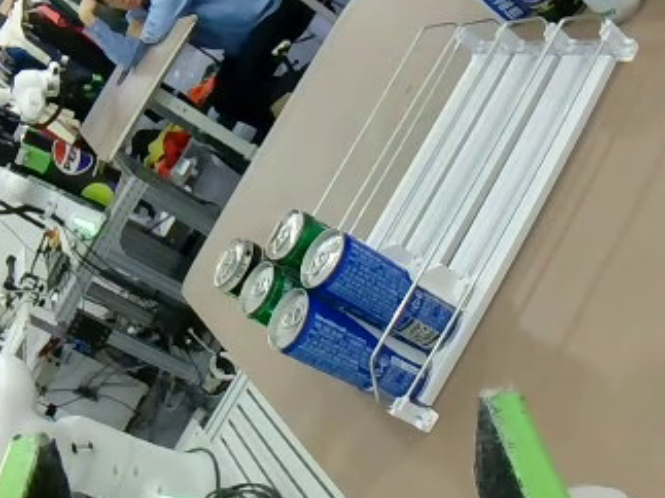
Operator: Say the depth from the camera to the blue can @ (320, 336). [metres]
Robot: 0.561 metres
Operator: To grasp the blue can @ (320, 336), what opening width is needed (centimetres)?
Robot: 4.6 centimetres
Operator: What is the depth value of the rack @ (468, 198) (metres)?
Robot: 0.698 metres
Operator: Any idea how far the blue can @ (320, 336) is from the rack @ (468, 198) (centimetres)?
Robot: 22.4 centimetres
